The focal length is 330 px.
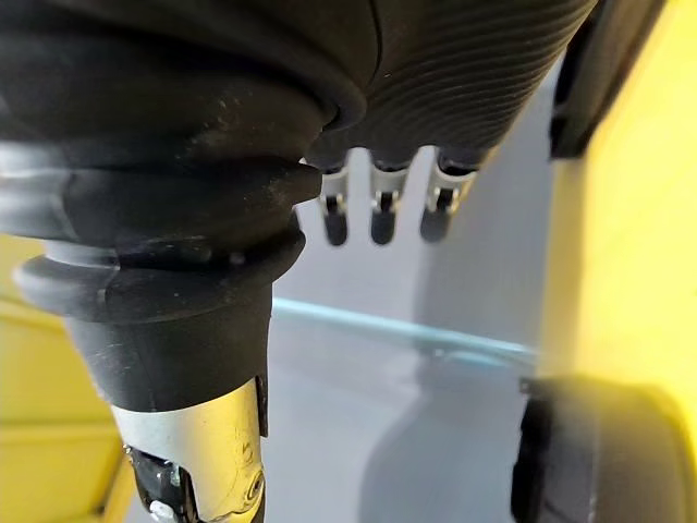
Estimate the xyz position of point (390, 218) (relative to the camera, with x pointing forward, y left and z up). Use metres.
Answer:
(0.169, -0.026, 0.029)

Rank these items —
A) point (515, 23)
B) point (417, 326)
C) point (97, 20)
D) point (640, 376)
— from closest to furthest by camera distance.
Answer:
point (97, 20)
point (515, 23)
point (640, 376)
point (417, 326)

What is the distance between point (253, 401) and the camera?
0.081m

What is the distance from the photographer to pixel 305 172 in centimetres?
6.8

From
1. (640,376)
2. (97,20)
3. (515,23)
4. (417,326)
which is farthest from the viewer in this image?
(417,326)

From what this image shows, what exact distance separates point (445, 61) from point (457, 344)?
0.652 meters

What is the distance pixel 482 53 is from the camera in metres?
0.063

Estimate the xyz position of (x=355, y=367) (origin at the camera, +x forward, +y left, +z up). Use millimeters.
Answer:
(736, -35, -207)

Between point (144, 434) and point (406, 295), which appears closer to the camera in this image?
point (144, 434)

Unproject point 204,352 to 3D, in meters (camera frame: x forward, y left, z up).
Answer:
(0.067, 0.027, -0.016)

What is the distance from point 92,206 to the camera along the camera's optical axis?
48 mm

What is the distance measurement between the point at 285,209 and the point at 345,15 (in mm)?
33

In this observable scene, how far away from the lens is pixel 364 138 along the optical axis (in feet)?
0.301

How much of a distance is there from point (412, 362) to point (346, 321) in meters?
0.175

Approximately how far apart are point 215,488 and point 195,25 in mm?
96

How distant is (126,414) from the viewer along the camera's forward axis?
0.071 metres

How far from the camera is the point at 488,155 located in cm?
10.7

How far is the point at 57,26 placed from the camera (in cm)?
3.4

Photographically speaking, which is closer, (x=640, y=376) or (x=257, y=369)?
(x=257, y=369)

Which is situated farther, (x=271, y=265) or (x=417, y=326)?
(x=417, y=326)

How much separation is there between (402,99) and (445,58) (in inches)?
0.51

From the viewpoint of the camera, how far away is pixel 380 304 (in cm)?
73.8

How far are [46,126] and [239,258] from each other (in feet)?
0.104
